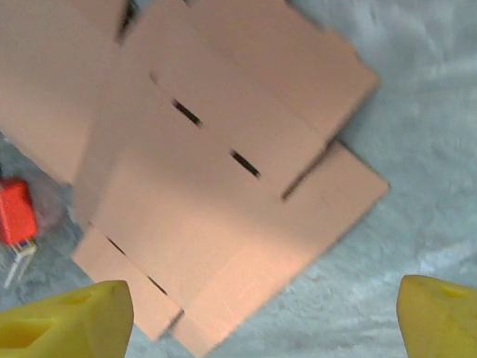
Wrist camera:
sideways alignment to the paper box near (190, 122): 42 mm to the left
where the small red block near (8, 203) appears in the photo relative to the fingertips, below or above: above
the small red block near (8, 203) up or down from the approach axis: down
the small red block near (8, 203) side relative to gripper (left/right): left
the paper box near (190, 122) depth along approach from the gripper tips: 134 mm
